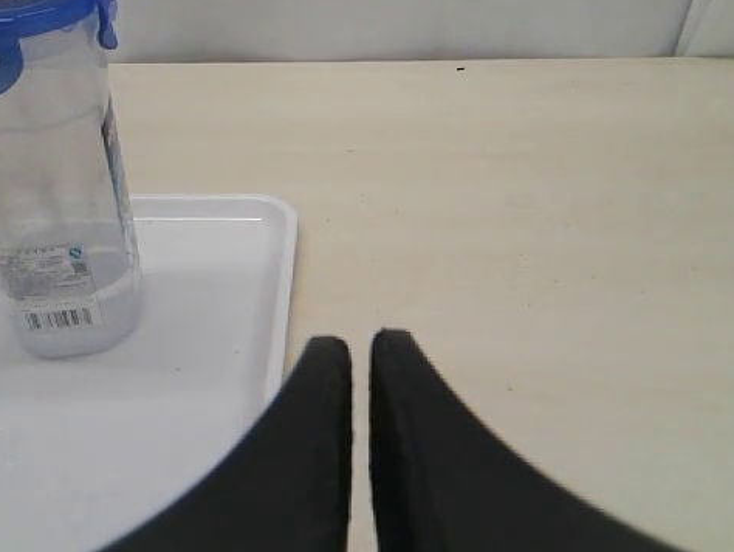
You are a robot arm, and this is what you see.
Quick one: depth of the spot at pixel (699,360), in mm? The spot at pixel (699,360) is at a depth of 388 mm.
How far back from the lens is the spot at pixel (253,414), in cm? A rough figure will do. Looking through the camera, the spot at pixel (253,414) is about 36 cm away.
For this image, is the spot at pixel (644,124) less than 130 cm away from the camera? yes
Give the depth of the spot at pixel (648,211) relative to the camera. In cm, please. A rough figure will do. The distance between the lens and the spot at pixel (648,211) is 49 cm.
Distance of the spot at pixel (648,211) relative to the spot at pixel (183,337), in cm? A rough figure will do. From the spot at pixel (183,337) to the spot at pixel (648,211) it is 30 cm.
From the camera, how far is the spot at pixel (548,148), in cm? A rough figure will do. Relative to the camera, the spot at pixel (548,148) sits at a depth of 56 cm.
